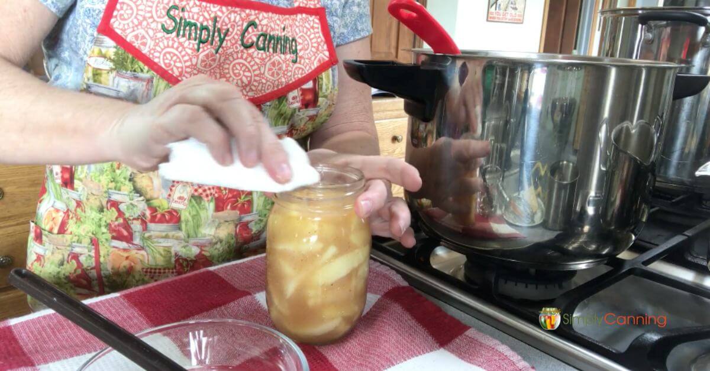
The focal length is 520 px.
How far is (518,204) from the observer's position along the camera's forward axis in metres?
0.45

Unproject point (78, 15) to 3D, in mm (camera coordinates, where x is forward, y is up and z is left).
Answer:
(530, 175, 283)

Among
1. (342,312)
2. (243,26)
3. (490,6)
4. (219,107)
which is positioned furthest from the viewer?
(490,6)

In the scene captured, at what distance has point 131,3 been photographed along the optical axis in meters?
0.53

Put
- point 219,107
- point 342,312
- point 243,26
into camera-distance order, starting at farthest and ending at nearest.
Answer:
point 243,26 > point 342,312 > point 219,107

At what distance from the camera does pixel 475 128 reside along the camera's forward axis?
0.46 meters

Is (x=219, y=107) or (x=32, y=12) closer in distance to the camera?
(x=219, y=107)

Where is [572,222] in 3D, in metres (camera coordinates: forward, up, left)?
(0.45, -0.03, -0.19)

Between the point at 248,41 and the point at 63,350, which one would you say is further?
the point at 248,41

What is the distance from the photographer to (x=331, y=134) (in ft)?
2.50

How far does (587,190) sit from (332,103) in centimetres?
37

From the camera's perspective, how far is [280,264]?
1.38ft

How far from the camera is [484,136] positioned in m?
0.45

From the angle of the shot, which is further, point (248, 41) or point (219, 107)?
point (248, 41)

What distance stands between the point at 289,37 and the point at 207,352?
392 mm

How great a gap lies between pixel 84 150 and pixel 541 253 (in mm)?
395

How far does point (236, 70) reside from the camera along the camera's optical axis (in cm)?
60

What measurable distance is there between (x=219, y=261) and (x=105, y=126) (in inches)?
12.4

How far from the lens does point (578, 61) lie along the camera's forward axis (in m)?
0.42

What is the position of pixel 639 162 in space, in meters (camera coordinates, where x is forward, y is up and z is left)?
(0.47, 0.02, -0.26)

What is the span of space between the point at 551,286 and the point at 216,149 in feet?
1.16

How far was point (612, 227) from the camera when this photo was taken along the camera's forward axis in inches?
18.5

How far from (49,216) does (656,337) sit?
0.66 metres
